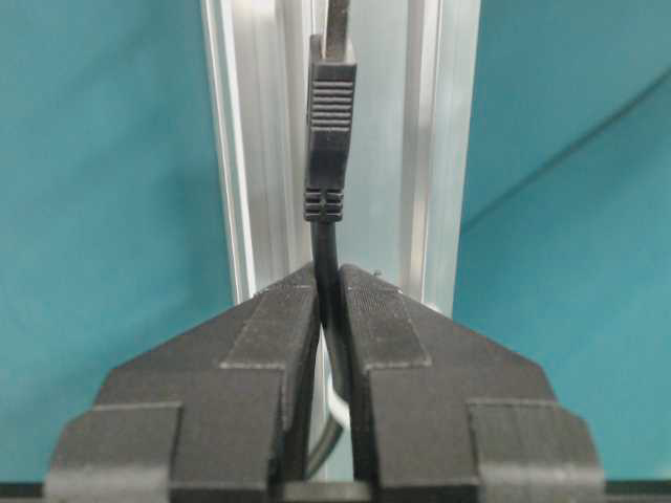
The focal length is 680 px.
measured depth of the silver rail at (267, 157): 0.173 meters
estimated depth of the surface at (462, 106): 0.182 meters
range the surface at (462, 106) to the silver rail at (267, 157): 0.054 meters
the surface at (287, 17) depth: 0.156 meters
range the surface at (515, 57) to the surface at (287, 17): 0.076 meters
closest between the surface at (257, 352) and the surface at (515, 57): The surface at (257, 352)
